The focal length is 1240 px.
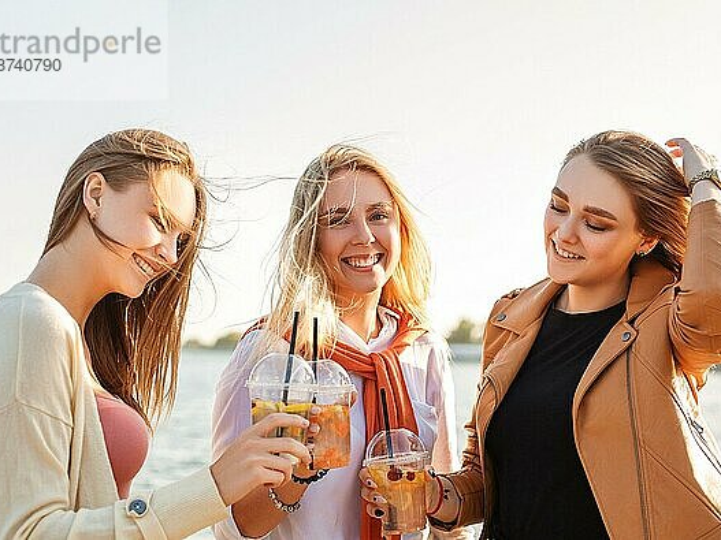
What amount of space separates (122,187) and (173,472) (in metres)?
9.99

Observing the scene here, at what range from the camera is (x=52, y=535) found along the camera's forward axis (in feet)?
7.41

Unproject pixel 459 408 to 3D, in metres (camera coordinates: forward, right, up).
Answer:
(13.33, 1.06, -1.48)

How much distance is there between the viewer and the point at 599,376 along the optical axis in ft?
8.72

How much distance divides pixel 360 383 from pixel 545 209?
67 centimetres

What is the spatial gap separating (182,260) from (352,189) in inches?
24.0

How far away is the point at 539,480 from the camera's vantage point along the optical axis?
2744mm

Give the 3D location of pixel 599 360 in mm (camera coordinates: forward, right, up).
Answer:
(2677, 517, -195)

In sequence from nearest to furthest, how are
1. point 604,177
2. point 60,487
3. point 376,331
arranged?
point 60,487
point 604,177
point 376,331

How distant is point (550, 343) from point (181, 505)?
983 mm

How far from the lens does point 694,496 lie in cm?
255

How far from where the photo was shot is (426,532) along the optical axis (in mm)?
3444

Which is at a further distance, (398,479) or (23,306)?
(398,479)

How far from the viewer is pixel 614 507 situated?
102 inches

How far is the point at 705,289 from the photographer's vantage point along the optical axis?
251cm

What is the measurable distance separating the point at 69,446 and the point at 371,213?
110cm

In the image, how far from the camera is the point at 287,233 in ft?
10.5

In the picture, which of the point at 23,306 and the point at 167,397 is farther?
the point at 167,397

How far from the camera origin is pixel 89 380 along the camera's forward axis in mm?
2458

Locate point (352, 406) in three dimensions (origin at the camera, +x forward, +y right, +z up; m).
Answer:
(3.13, -0.02, -0.34)

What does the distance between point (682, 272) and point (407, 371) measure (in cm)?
86

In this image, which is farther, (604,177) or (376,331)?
(376,331)

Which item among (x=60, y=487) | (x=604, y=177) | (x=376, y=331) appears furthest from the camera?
(x=376, y=331)
